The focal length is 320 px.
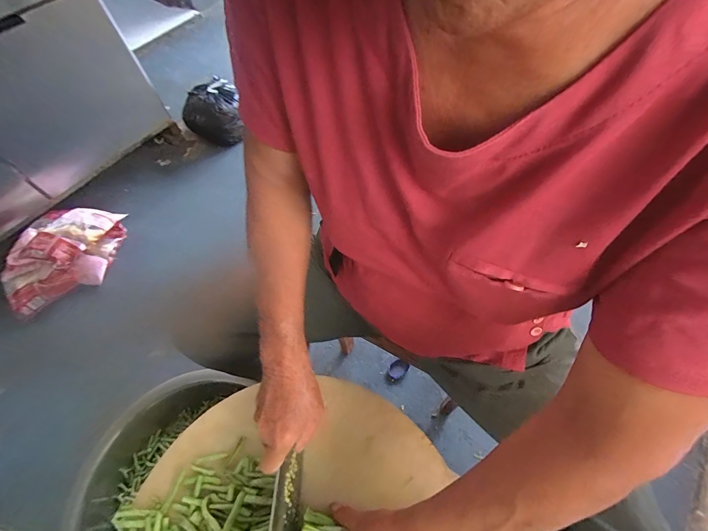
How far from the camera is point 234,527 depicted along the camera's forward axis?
1.218ft

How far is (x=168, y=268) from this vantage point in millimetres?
1387

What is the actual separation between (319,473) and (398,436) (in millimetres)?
112

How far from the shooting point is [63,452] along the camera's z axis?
1.142 m

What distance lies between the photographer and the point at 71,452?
1.152m

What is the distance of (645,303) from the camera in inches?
6.79

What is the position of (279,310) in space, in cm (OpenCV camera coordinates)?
(-8.0, 4.9, 34.7)

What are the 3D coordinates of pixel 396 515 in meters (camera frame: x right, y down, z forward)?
(0.042, 0.248, 0.321)

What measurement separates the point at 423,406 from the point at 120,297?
1161 mm

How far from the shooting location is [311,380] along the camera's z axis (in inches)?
14.07

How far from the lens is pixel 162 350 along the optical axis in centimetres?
143.4

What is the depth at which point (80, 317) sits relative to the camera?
111.8 cm

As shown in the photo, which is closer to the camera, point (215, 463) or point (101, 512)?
point (215, 463)

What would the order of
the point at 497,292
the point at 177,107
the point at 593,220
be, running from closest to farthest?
the point at 593,220 < the point at 497,292 < the point at 177,107

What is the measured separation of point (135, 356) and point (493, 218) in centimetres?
154.5

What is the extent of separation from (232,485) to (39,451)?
117.4cm

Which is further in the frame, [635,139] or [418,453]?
[418,453]

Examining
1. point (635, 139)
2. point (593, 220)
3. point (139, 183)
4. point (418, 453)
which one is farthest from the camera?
point (139, 183)

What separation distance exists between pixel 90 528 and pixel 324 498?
0.664 meters

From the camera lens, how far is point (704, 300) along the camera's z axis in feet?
0.498

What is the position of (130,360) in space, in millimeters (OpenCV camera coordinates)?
(-904, 385, 1318)

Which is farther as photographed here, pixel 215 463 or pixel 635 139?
pixel 215 463

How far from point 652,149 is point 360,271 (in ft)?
0.937
